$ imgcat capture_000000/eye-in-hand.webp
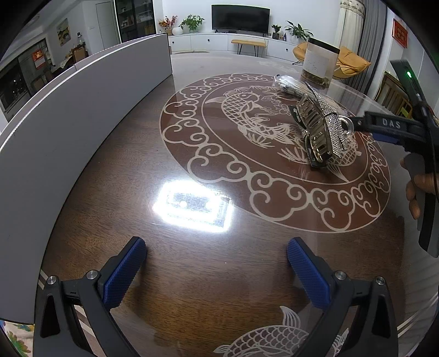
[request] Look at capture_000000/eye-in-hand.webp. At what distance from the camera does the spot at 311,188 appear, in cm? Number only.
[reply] 15.1
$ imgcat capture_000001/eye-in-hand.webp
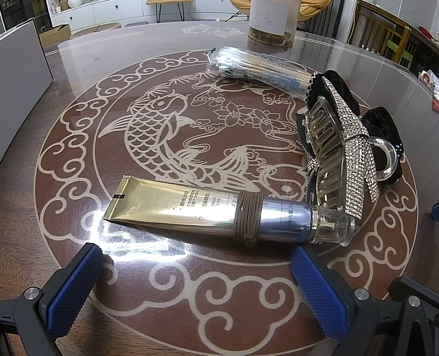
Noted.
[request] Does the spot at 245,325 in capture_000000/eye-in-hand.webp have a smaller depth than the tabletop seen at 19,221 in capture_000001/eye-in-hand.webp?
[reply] Yes
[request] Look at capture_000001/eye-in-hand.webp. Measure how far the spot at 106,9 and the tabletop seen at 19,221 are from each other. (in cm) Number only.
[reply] 304.8
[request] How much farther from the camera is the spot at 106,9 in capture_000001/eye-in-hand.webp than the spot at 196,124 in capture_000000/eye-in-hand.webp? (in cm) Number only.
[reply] 172.4
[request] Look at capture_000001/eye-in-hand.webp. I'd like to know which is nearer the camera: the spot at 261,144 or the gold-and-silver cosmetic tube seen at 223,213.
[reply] gold-and-silver cosmetic tube seen at 223,213
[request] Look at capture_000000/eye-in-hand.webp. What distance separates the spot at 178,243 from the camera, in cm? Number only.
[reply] 12.5
